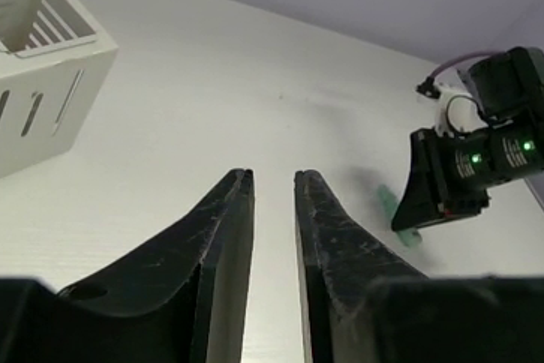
Input: Sideways, where's the white organiser box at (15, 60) compared to the fingertips? No need to be exact. Write numbers in words.
Output: One hundred seventy-eight millimetres to the left.
Input: Is the gripper going to be short of the white organiser box even after moving 400 millimetres in the direction it points?
Output: No.
